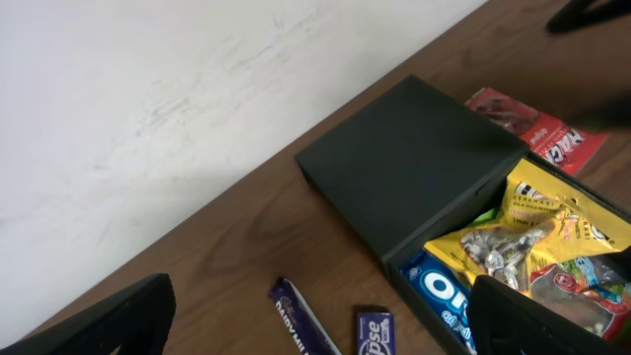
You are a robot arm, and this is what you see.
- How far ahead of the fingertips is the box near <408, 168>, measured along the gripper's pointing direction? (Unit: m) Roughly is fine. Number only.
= 0.26
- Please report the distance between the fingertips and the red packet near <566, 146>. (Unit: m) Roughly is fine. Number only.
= 0.44
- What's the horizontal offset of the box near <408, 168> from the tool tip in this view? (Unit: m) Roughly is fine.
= right: 0.10
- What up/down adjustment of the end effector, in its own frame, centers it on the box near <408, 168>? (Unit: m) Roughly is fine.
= down: 0.08
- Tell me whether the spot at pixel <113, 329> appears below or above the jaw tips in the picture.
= below
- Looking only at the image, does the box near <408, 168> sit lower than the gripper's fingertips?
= no
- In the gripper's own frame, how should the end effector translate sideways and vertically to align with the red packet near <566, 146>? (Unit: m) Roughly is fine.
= right: 0.31, down: 0.07
